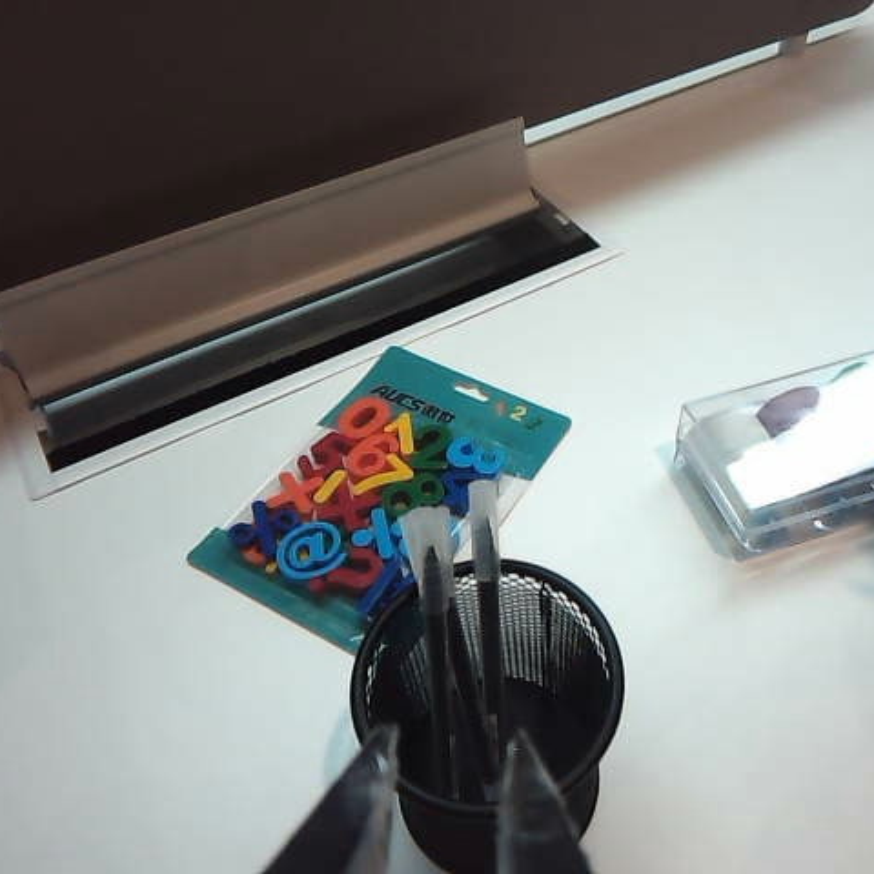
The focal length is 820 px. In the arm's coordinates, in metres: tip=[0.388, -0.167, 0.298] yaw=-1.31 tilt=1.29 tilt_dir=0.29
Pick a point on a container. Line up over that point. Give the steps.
Container: at (487, 714)
Going straight down, the gripper lands: below the picture
Offset right in the picture ≈ -0.024 m
Offset up in the picture ≈ 0.105 m
Picture right, in the arm's axes = (cos(yaw), sin(yaw)) = (cos(-1.31), sin(-1.31)) = (0.258, -0.966)
Picture up, in the arm's axes = (-sin(yaw), cos(yaw)) = (0.966, 0.258)
Move = offset right * picture right + offset up * picture up = -0.024 * (0.258, -0.966) + 0.105 * (0.966, 0.258) = (0.095, 0.050) m
Goal = tip + move = (0.388, -0.167) + (0.095, 0.050) = (0.483, -0.117) m
Distance to move = sqrt(0.095^2 + 0.050^2) = 0.107 m
Already lined up (within 0.02 m)? 0.107 >= 0.02, so no
